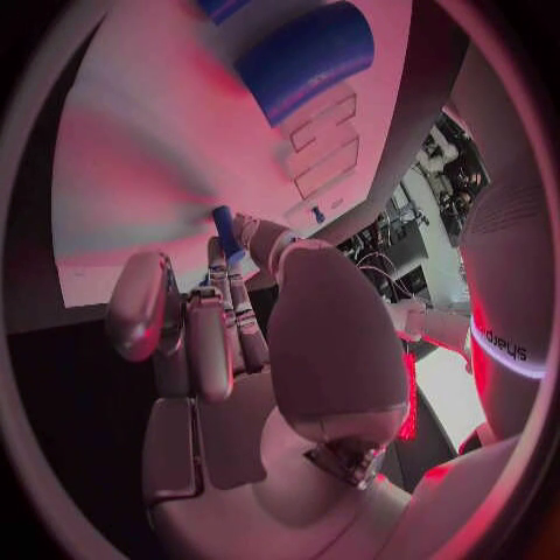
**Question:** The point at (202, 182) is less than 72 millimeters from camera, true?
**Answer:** No

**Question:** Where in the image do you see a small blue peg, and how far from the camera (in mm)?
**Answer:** (224, 231), 121 millimeters

